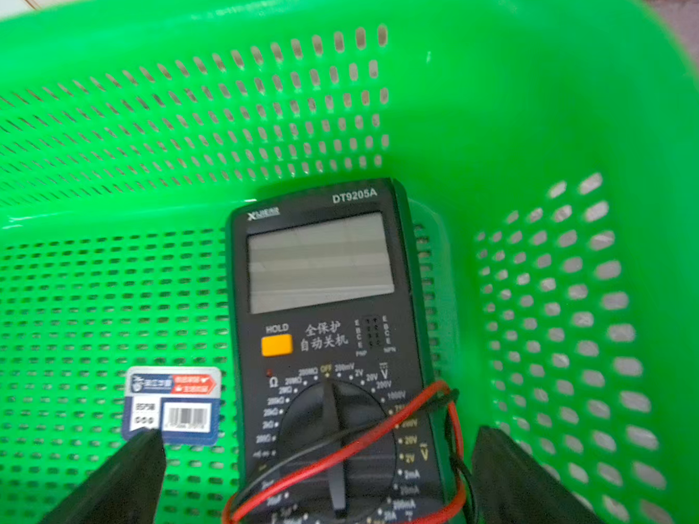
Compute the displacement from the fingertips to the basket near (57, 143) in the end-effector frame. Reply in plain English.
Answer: About 12.7 cm to the left, 5.6 cm up and 10.7 cm forward.
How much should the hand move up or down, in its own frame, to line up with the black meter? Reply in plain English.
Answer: A correction of 0.3 cm up.
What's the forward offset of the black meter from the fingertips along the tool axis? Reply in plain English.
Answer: Around 5.5 cm forward.
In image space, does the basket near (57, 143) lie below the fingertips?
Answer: No.
